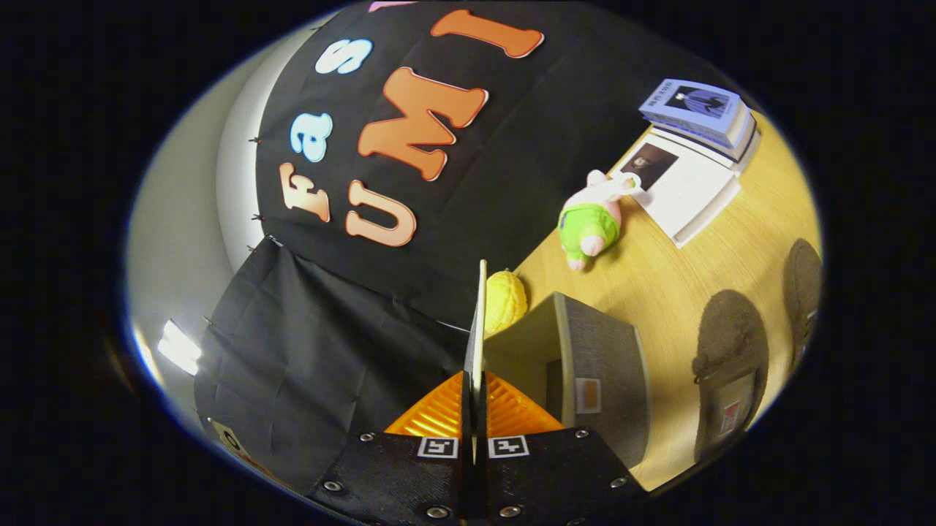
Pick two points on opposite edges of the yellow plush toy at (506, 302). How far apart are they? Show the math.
True size ≈ 10.2 cm
Opposite edges: (486, 301), (526, 303)
Size in pixels = √((526 - 486)² + (303 - 301)²) = 40 px
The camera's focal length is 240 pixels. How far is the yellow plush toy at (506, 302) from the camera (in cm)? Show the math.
Depth = focal length · true size / size in pixels = 240 · 10.2 / 40 = 61.2 cm
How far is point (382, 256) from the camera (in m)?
0.991
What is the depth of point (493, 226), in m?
0.797
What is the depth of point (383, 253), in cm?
97.5
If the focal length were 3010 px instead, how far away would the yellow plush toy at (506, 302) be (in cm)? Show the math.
Depth = focal length · true size / size in pixels = 3010 · 10.2 / 40 = 767.5 cm
